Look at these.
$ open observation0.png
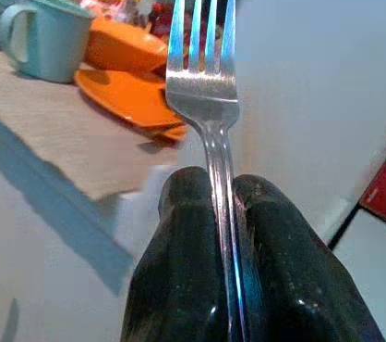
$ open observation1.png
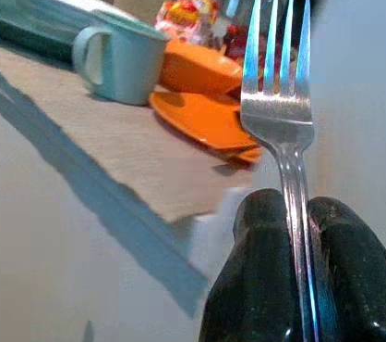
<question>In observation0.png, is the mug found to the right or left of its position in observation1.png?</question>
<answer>left</answer>
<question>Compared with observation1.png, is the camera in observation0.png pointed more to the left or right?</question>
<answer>right</answer>
